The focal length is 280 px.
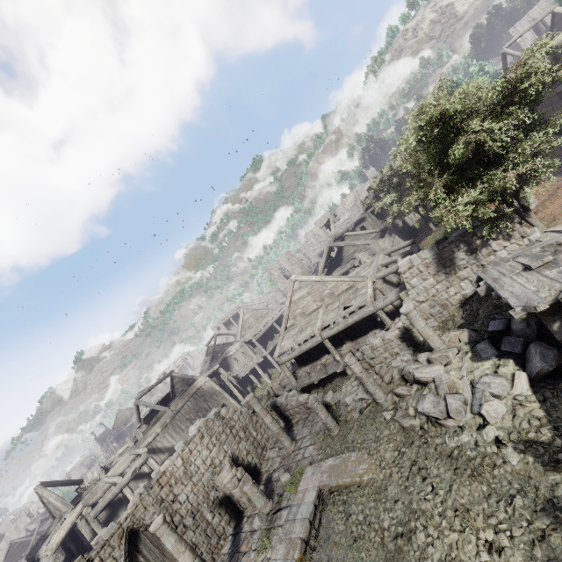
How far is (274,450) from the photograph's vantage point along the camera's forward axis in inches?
693

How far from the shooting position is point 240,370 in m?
37.4

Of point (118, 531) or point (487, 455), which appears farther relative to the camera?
point (118, 531)

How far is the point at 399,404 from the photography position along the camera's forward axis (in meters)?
11.9

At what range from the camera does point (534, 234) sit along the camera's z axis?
10.8 meters

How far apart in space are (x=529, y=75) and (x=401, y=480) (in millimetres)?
14244

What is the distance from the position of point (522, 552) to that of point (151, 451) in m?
26.1

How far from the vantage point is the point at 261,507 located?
13.2 m

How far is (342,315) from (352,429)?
6.59 m

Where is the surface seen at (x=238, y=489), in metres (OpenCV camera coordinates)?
(-2.21, 10.83, 14.59)

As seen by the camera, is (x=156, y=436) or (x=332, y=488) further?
(x=156, y=436)

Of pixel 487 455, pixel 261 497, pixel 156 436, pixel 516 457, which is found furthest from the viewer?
pixel 156 436

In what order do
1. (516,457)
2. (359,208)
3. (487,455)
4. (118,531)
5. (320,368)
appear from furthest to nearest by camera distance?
(359,208), (320,368), (118,531), (487,455), (516,457)

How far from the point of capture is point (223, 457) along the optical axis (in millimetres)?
15922

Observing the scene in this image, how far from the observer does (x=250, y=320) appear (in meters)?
40.1

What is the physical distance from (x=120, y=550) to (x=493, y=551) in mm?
13026

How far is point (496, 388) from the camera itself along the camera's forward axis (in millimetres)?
8273

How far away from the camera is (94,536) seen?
19359 millimetres

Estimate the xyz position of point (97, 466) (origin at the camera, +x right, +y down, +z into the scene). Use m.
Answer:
(-15.86, 16.09, 24.34)

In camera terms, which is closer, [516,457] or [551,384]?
[516,457]

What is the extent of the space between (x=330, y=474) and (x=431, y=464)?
15.7 ft

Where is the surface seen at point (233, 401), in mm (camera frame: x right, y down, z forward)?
(-5306, 13387, 31156)

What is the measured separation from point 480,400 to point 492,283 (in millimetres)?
3522
